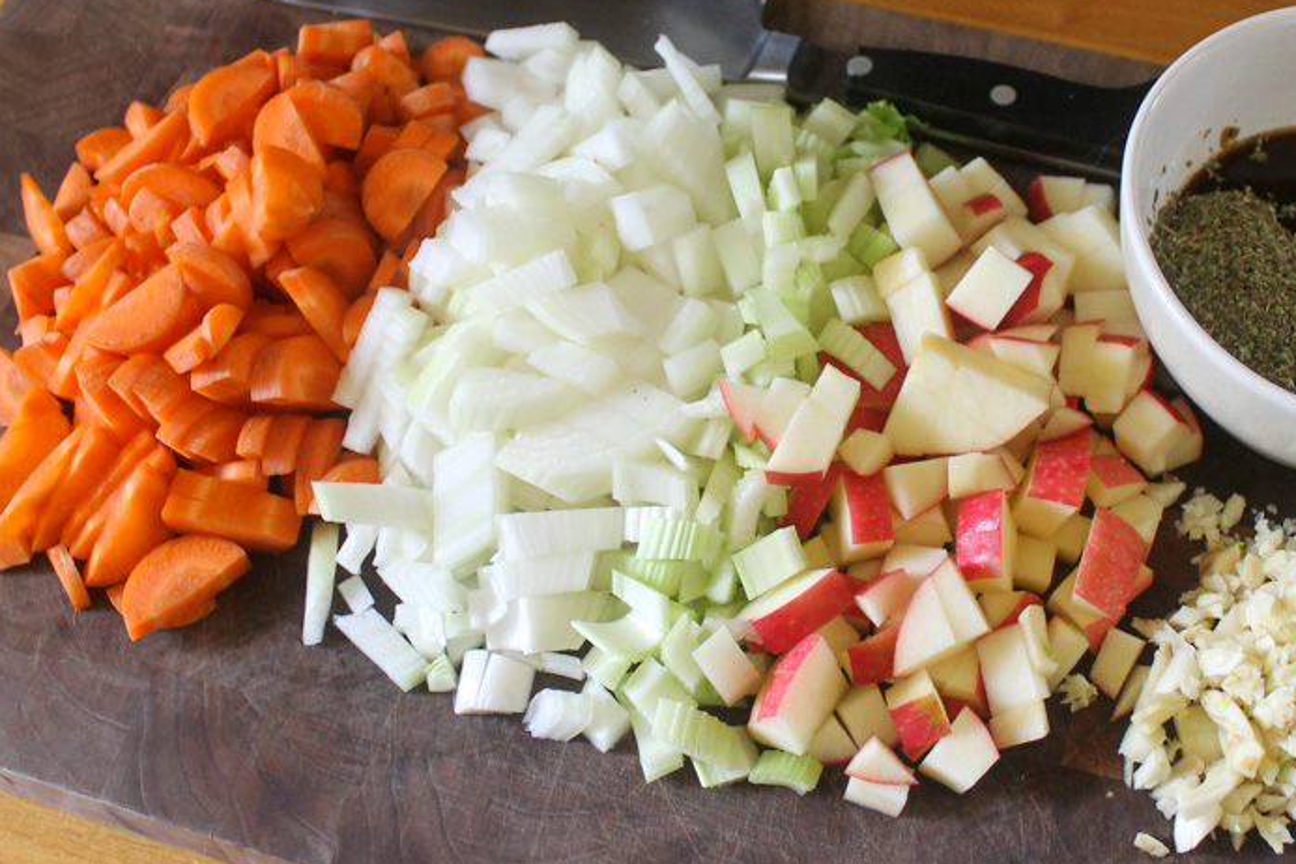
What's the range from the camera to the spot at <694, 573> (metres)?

It's 0.500 metres away.

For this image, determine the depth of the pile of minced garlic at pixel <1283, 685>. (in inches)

Looks like 18.1 inches.

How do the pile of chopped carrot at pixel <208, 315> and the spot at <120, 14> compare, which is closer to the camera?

Looks like the pile of chopped carrot at pixel <208, 315>.

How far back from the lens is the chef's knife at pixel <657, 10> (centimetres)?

Roughly 58.8 centimetres from the viewpoint.

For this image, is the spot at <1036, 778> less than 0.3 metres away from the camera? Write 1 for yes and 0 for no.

0

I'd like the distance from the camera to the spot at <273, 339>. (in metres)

It's about 0.528 metres away.

